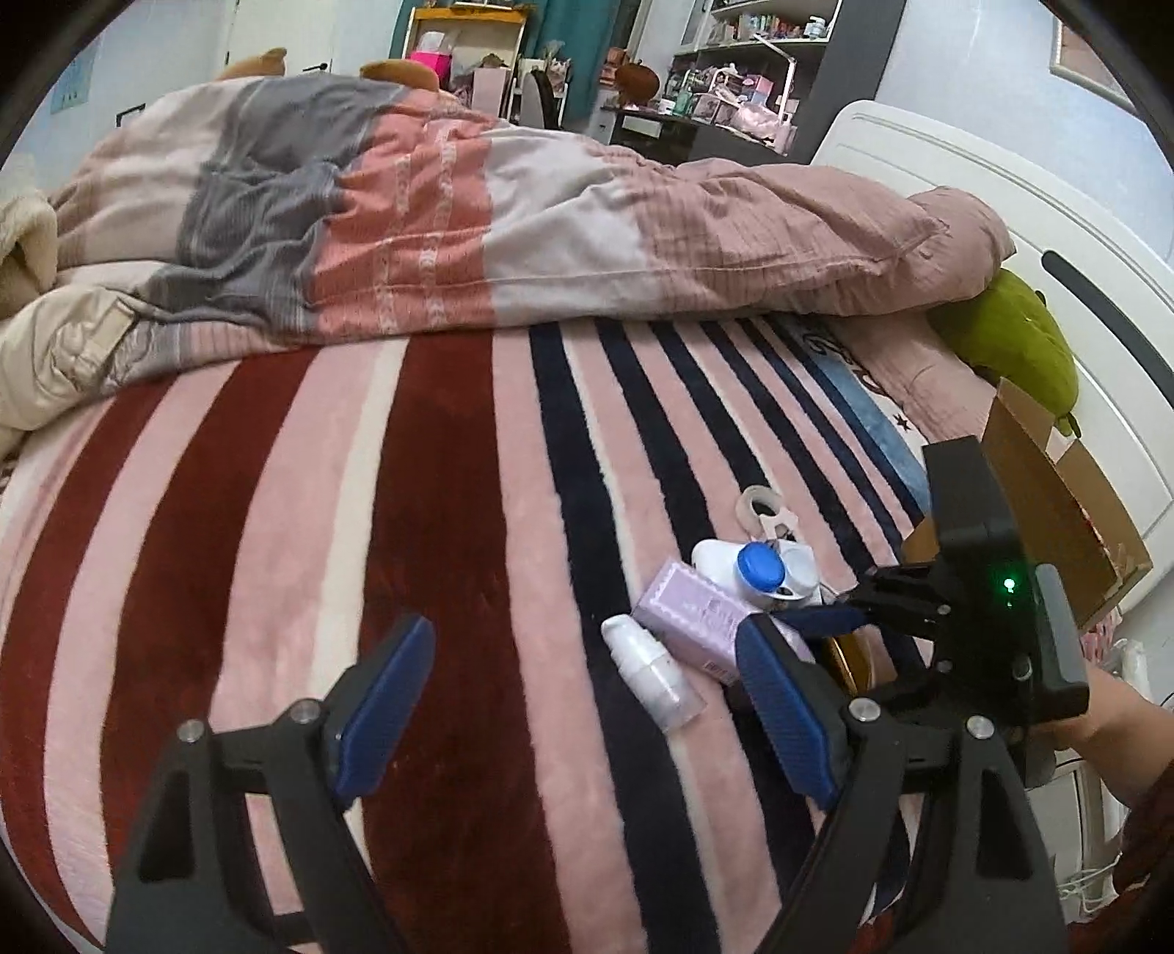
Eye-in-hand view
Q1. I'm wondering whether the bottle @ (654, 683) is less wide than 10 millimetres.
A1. no

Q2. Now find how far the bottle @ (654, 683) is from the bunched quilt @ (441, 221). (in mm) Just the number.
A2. 384

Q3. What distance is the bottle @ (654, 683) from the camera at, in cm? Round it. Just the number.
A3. 19

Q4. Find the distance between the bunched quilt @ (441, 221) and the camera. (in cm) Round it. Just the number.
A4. 32

